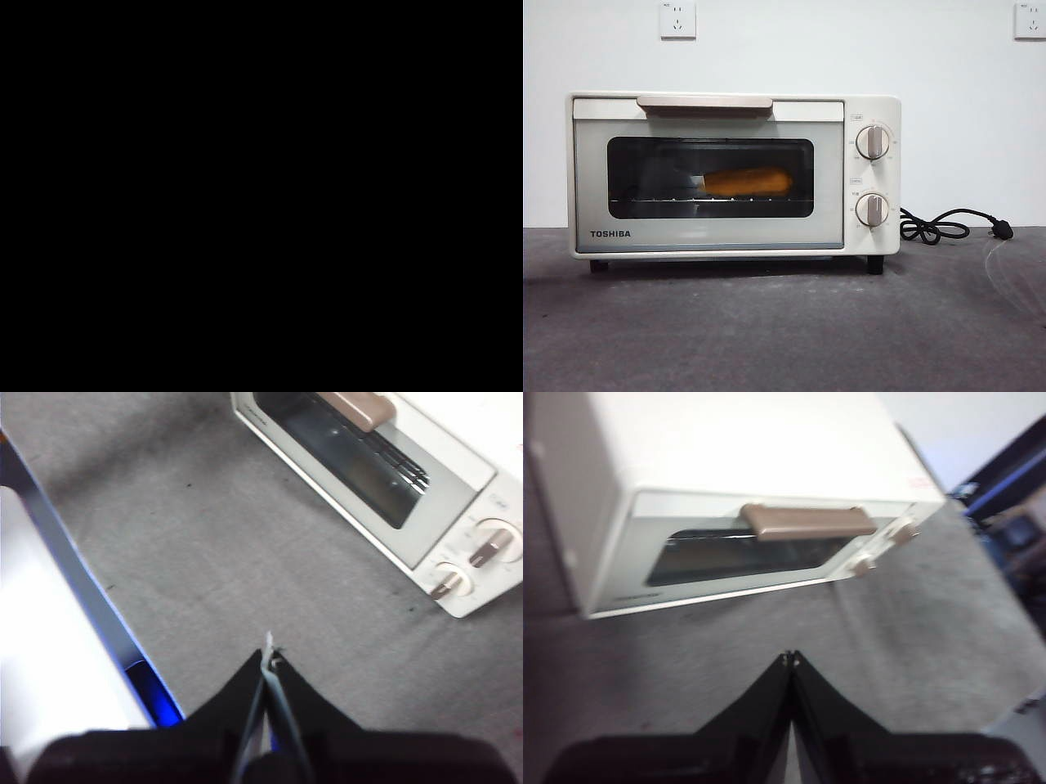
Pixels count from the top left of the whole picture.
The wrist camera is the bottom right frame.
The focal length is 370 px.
> What's the move from fingertips to the brown handle @ column 807, row 522, per gripper axis?
[a] right 1.1 centimetres; up 2.0 centimetres; forward 17.2 centimetres
[b] right 1.1 centimetres; down 2.0 centimetres; forward 17.2 centimetres
[a]
